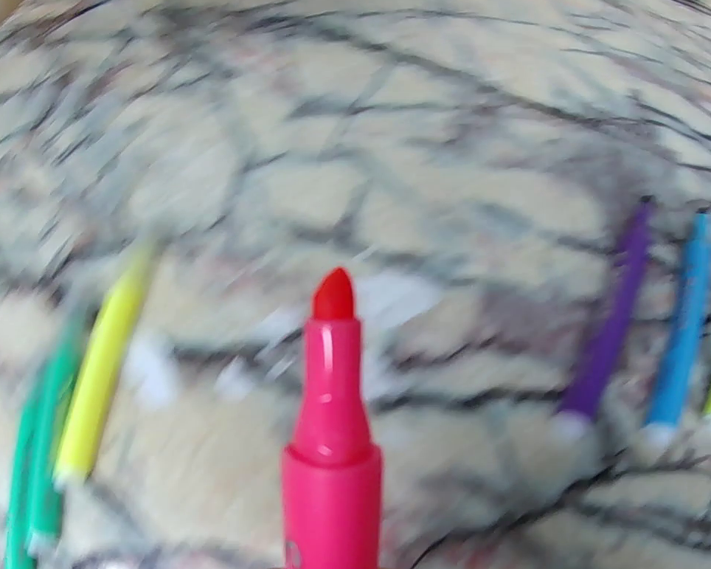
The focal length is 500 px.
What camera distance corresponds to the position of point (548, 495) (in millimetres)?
167

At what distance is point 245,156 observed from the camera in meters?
0.253

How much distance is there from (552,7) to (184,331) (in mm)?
315

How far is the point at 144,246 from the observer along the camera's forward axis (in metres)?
0.237

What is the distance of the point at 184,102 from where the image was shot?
0.280 metres

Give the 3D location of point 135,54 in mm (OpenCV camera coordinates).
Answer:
(-164, -177, 317)

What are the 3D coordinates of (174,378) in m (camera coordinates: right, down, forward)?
(-0.079, 0.041, 0.205)

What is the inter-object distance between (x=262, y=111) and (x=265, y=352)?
0.463 ft

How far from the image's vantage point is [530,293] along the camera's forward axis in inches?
7.94

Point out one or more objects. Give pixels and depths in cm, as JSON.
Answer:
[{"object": "pink pen", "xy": [332, 443], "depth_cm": 6.2}]

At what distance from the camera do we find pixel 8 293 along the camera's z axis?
0.786 ft

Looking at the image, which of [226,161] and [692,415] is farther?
[226,161]

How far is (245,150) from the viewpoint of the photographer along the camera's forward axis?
0.254m

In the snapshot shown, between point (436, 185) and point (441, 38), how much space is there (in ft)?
0.386

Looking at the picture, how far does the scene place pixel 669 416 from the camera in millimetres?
158

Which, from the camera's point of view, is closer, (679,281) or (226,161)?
(679,281)

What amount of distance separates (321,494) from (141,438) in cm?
16.5

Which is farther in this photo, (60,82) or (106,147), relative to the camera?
(60,82)
